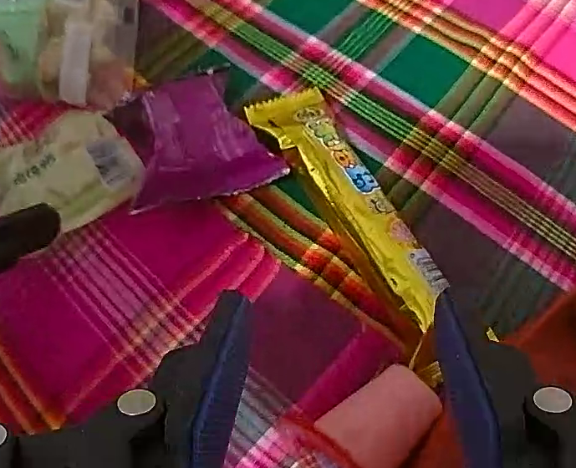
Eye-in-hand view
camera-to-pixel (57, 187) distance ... 20 centimeters
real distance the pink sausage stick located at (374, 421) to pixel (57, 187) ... 15 centimeters
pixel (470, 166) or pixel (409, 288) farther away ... Pixel (470, 166)
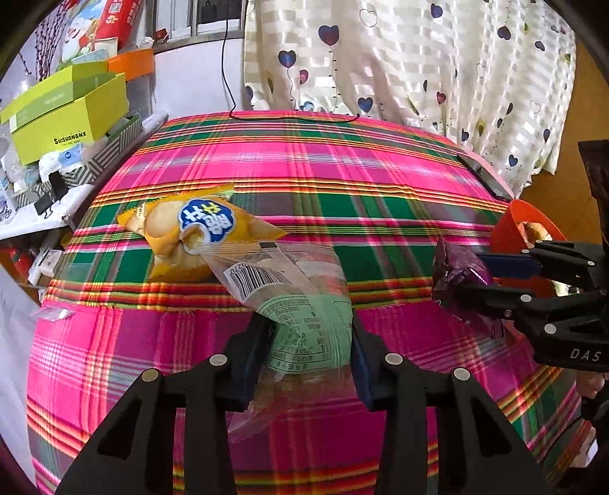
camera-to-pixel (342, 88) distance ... 52 centimeters
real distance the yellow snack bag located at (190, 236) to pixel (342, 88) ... 62 centimeters
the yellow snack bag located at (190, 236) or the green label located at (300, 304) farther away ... The yellow snack bag
